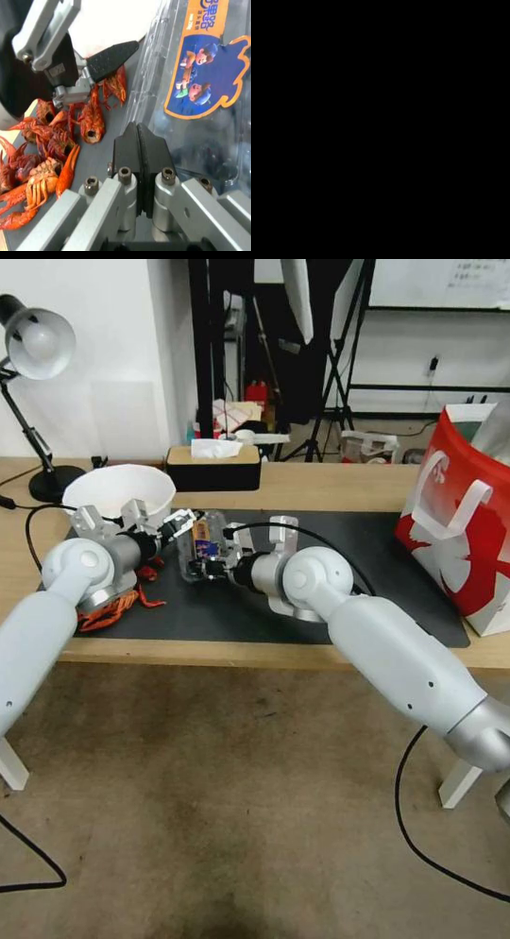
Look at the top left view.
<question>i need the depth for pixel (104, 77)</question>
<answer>About 19.1 centimeters from the camera.</answer>
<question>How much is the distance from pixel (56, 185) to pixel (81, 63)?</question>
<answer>~10.3 centimeters</answer>
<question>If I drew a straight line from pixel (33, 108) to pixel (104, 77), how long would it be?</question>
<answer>roughly 23.8 centimeters</answer>
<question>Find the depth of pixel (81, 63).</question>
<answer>The camera is 18.2 centimeters from pixel (81, 63).</answer>
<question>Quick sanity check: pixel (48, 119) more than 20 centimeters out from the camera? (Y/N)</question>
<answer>Y.</answer>
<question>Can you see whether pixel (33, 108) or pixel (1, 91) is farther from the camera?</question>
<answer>Pixel (33, 108), by depth.</answer>
